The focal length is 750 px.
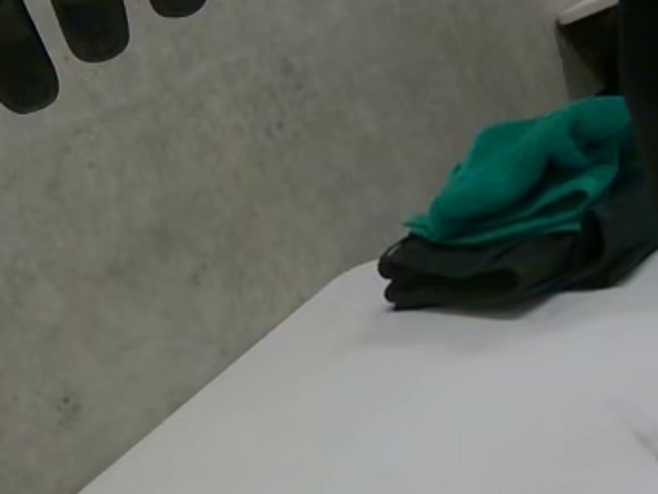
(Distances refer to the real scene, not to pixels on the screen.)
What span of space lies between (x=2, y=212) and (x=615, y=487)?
558 mm

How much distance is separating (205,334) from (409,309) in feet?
0.77

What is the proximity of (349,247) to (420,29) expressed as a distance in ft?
1.48

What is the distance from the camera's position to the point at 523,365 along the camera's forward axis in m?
0.53

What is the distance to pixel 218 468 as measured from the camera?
0.59 m

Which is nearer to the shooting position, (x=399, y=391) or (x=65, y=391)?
(x=399, y=391)

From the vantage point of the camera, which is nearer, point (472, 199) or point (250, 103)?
point (472, 199)

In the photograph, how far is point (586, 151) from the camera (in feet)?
2.07

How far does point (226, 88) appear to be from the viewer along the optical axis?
3.003ft

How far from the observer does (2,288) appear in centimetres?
66.5

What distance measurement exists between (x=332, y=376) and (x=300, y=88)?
1.585 ft

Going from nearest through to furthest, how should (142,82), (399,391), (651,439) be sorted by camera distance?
(651,439)
(399,391)
(142,82)

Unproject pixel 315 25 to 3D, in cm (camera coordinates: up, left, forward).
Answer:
(31.0, 1.9, 106.3)

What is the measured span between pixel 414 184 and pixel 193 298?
1.575ft

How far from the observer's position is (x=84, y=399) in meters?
0.70

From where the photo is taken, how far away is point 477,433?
46.9cm

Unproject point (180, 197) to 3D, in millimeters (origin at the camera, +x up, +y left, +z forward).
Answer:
(55, 165, 833)

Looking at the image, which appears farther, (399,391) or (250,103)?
(250,103)

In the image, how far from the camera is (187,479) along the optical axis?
1.957 ft

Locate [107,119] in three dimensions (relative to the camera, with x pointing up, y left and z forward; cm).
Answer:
(13.2, 23.0, 78.1)

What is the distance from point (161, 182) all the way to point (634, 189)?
47.7 centimetres

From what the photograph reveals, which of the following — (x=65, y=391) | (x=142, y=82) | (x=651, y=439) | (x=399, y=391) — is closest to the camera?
(x=651, y=439)

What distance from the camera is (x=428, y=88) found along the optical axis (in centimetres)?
125.3
